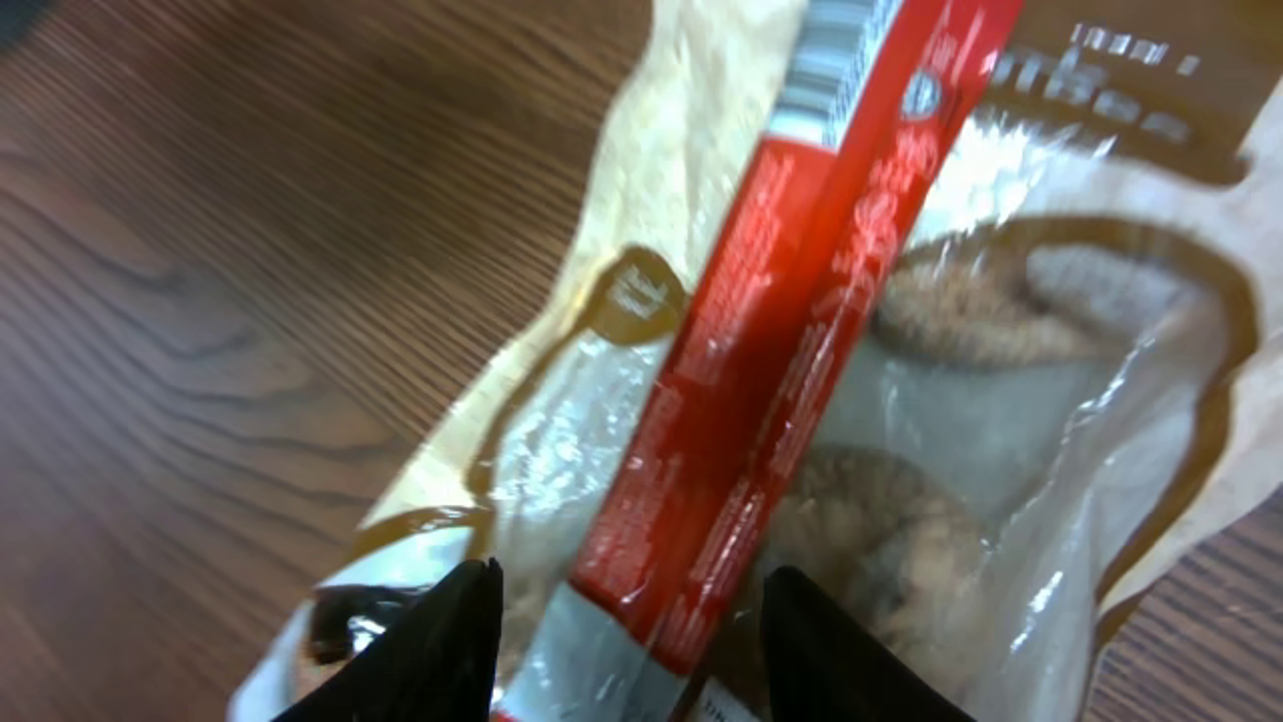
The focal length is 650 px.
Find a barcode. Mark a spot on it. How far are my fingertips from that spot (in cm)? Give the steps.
Where the fingertips would meet: at (634, 597), depth ≈ 9.5 cm
Barcode: at (812, 87), depth ≈ 10.8 cm
Forward = object depth - fingertip depth = 10.8 - 9.5 = 1.3 cm
Right of the fingertips ≈ 3.0 cm
Down from the fingertips ≈ -8.0 cm
Total distance = √(forward² + right² + down²) = √(1.3² + 3.0² + (-8.0)²) = 8.6 cm
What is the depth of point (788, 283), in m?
0.105
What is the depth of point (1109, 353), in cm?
9.9
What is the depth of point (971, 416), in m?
0.105
